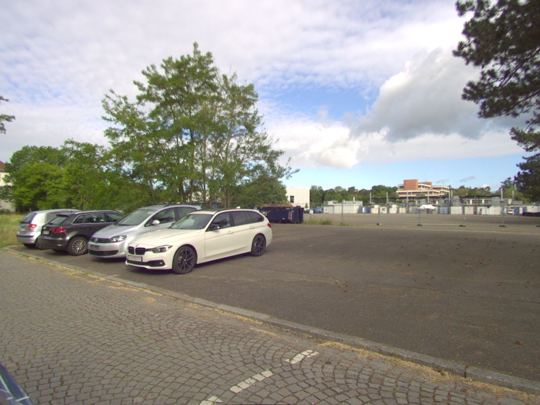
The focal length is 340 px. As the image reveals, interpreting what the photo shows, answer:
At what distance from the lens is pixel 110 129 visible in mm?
17747

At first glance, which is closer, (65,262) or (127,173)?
(65,262)

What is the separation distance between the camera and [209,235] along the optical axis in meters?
8.45

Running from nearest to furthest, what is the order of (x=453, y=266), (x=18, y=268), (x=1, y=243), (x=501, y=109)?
(x=453, y=266) → (x=18, y=268) → (x=501, y=109) → (x=1, y=243)

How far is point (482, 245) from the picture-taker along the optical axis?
11246 mm

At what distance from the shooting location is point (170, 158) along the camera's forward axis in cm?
1789

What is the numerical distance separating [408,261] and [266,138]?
52.9 ft

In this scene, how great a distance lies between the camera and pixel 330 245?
1216 cm

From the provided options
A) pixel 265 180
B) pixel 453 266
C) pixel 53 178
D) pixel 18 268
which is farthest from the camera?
pixel 53 178

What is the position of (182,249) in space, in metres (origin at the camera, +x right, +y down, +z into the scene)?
(-2.03, 1.06, 7.76)

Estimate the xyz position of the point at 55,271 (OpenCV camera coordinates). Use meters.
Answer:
(-5.58, 1.75, 8.62)

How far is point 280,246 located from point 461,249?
18.8 ft

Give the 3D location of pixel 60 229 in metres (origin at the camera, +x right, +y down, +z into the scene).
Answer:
(-6.68, 0.83, 10.56)

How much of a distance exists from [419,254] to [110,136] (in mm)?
15337

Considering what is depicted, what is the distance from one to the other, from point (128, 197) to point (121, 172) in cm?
217

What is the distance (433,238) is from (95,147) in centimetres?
1605

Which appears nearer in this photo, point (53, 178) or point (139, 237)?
point (139, 237)

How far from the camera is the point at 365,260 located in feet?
29.6

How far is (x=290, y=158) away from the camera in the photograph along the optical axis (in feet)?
77.6

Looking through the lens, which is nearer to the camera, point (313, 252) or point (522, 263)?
point (522, 263)

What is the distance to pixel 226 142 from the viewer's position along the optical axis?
21.3 metres

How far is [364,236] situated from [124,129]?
13.6 metres

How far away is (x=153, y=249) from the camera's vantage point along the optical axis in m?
7.55
